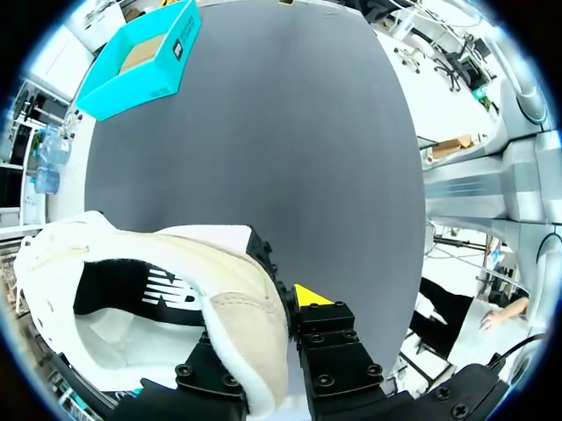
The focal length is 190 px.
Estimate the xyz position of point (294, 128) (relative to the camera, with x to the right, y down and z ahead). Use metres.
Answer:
(0.032, -0.186, 0.366)

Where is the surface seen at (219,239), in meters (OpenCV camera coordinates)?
(-0.038, 0.016, 0.113)

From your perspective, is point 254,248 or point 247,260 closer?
point 247,260

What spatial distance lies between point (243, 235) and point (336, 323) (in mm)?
81

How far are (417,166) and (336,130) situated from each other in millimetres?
266

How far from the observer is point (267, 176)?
1.191 ft

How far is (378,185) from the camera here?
39.0cm

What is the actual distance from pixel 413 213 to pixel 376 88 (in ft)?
1.22

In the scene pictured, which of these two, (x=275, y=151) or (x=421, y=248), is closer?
(x=275, y=151)

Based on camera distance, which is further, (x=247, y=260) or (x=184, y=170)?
(x=184, y=170)

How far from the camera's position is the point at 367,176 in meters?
0.39

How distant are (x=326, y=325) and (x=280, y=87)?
456 mm

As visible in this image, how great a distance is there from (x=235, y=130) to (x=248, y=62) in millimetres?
212

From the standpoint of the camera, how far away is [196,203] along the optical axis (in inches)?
13.72

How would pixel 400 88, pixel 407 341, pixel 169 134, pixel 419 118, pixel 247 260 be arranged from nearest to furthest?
pixel 247 260 → pixel 169 134 → pixel 400 88 → pixel 419 118 → pixel 407 341

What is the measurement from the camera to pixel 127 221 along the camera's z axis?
1.080 feet

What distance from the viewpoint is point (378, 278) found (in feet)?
1.31

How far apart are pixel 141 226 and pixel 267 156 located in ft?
1.05

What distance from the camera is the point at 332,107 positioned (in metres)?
0.38

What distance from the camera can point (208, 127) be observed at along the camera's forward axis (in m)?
0.35

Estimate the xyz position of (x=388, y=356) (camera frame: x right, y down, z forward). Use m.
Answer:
(0.382, 0.496, 0.422)

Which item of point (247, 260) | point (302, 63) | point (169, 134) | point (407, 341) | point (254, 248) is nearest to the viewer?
point (247, 260)

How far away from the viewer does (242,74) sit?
0.35 m
